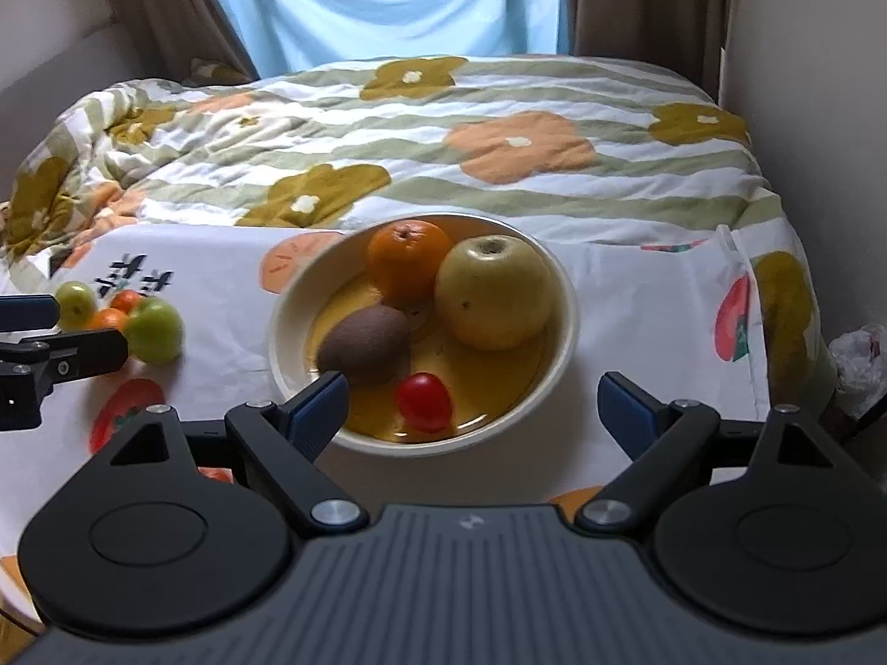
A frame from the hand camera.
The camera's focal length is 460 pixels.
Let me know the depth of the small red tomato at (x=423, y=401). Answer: approximately 24.5 centimeters
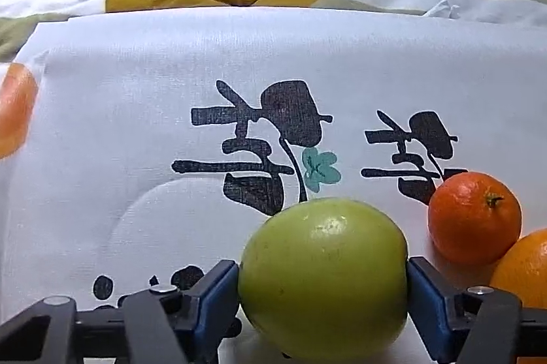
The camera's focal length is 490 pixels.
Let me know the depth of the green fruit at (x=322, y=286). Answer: approximately 12.5 centimeters
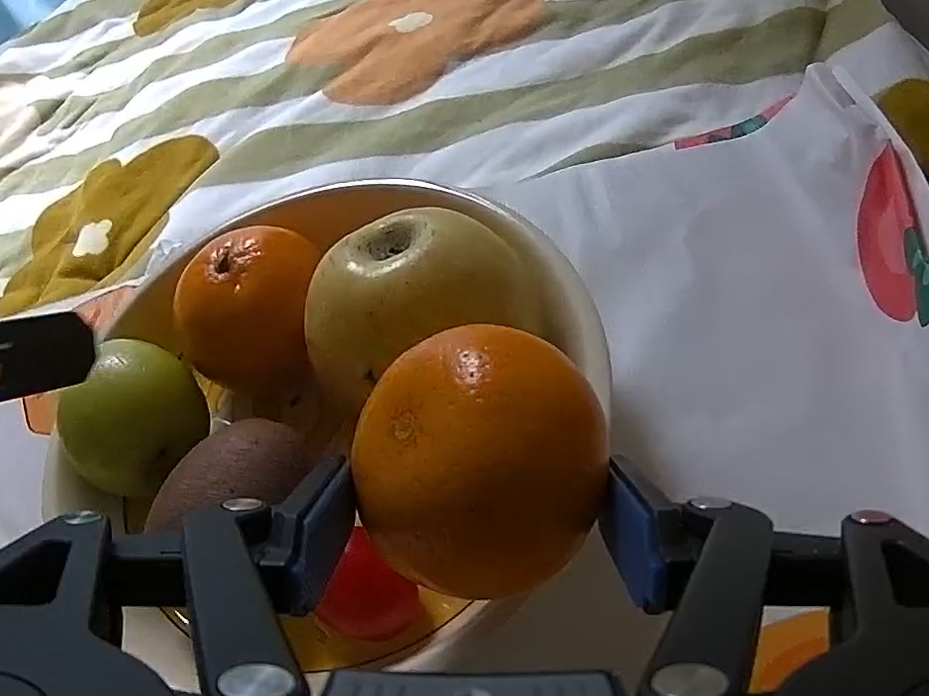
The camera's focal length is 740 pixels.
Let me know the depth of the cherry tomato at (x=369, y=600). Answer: approximately 18.9 centimeters
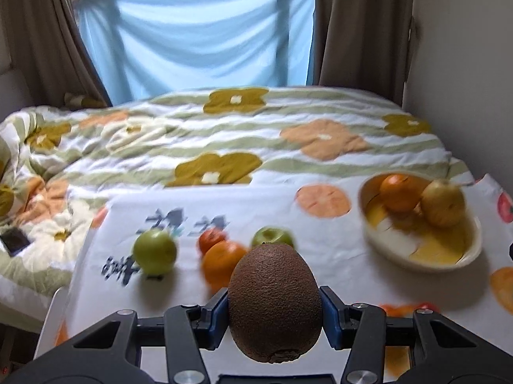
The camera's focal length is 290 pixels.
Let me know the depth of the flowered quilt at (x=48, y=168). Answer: approximately 81.3 centimeters
